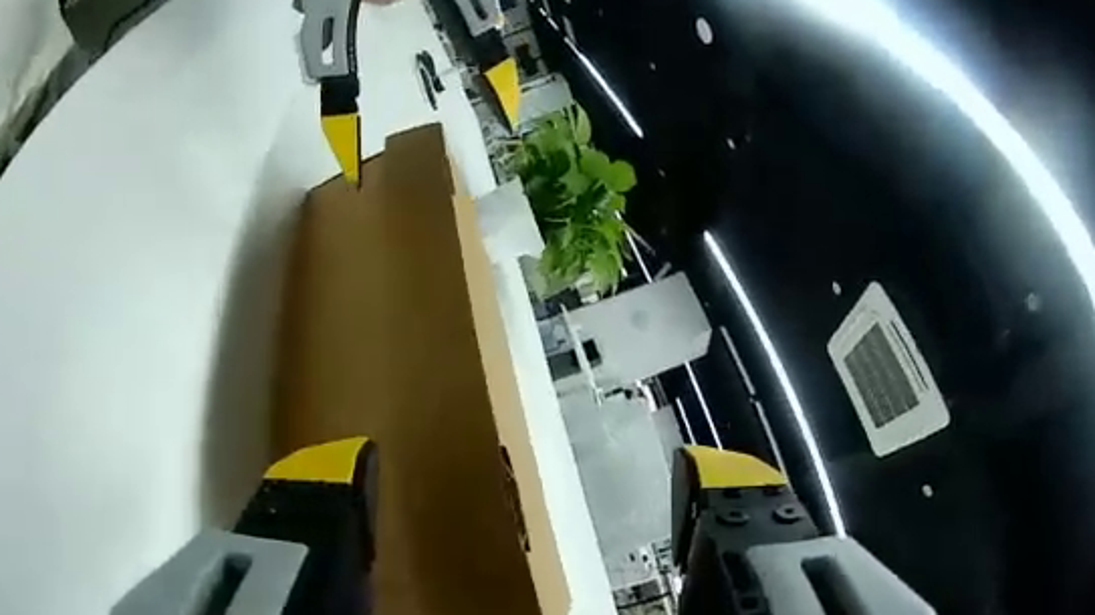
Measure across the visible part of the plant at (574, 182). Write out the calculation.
Actual size ≈ 36.5 cm
Opposite edges: (554, 115), (606, 289)
Size in the image = √((606 - 554)² + (289 - 115)²) = 182 px
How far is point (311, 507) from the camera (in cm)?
7.1
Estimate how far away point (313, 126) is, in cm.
32.1
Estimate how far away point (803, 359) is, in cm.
287.5
